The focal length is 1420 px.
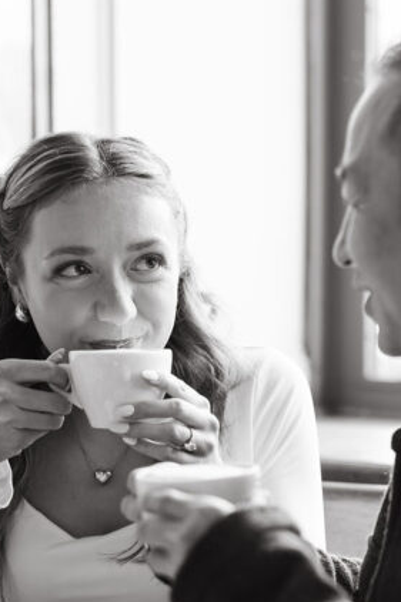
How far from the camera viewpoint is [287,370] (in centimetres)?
216

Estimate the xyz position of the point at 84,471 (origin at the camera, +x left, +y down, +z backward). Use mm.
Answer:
(162, 240, -2002)

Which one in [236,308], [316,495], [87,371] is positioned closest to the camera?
[87,371]

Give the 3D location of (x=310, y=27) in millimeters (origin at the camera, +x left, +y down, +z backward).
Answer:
(-289, -715, -3773)

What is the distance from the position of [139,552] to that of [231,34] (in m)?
1.91

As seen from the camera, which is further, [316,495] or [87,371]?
[316,495]

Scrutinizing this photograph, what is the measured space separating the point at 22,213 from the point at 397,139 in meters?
0.91

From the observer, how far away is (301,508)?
199 centimetres

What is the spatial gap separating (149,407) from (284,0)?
2.20 metres

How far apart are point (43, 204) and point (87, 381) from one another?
356 millimetres

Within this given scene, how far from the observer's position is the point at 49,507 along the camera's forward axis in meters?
1.98

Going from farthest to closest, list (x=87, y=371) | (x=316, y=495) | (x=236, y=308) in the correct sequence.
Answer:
(x=236, y=308), (x=316, y=495), (x=87, y=371)

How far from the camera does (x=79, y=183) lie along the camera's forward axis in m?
1.97

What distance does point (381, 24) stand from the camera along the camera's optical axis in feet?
12.3

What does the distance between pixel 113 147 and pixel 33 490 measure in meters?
0.49

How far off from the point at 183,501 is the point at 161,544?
41 mm

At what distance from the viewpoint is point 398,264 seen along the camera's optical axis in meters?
1.23

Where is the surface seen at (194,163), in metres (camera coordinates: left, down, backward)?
(0.01, -0.32, -3.38)

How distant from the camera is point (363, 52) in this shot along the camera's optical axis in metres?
3.77

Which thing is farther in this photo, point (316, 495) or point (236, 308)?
point (236, 308)

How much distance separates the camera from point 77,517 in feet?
6.45

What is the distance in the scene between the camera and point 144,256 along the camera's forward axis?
195 cm
